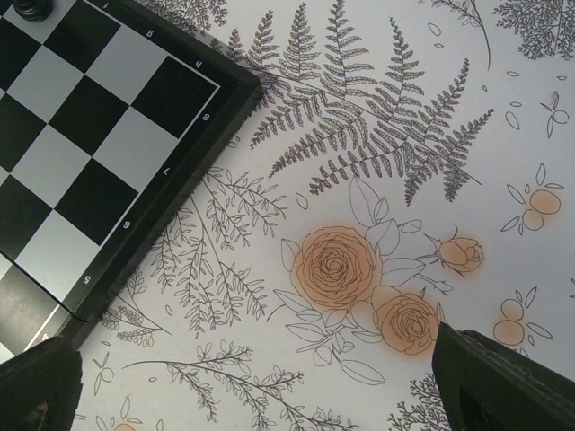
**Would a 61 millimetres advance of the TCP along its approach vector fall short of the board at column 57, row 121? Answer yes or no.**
yes

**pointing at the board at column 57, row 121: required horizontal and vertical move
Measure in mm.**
left 106 millimetres; up 33 millimetres

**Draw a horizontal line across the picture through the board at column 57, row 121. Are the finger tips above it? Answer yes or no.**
no

